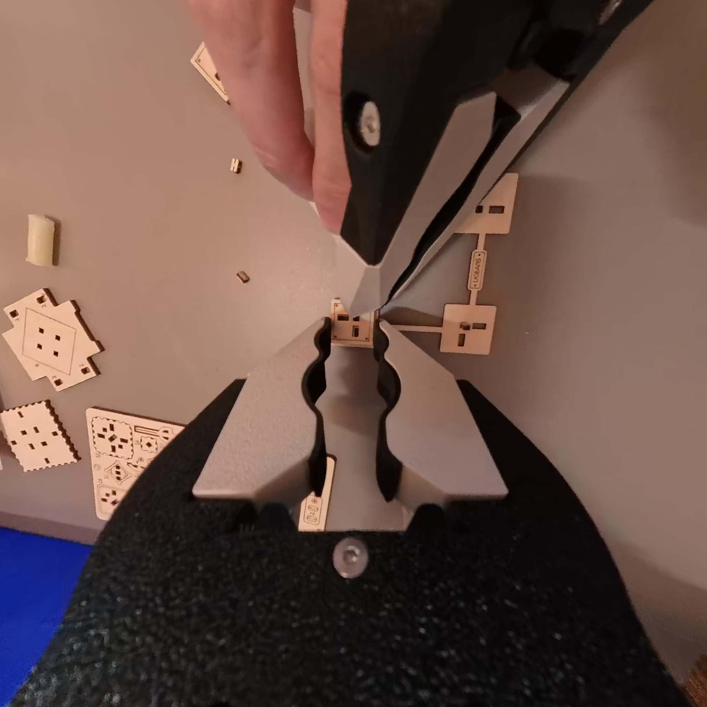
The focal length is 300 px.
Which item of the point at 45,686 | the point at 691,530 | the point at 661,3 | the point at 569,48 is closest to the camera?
the point at 45,686

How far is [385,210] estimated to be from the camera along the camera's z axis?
6.2 cm

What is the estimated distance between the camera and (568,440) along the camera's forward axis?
0.538ft

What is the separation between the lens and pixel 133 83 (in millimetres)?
142

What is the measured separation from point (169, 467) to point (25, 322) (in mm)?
198

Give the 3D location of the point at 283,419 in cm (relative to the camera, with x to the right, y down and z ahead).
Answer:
(-1.9, 1.8, 8.2)

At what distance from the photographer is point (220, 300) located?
16.7 centimetres

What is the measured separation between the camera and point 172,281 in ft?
0.55

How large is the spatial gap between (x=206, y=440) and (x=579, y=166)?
18.1cm

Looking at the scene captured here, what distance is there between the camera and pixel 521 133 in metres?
0.08

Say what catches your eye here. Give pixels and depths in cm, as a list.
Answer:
- grey table [153, 229]: 16.0 cm

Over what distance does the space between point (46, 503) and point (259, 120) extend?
1.004 ft

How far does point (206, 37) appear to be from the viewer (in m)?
0.06

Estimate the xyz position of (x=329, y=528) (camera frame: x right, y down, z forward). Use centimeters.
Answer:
(-1.6, 11.7, 19.8)

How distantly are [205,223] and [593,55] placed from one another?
0.529ft

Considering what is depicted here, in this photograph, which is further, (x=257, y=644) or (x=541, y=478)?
(x=541, y=478)

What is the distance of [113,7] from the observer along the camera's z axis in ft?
0.44

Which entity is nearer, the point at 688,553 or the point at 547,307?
the point at 547,307
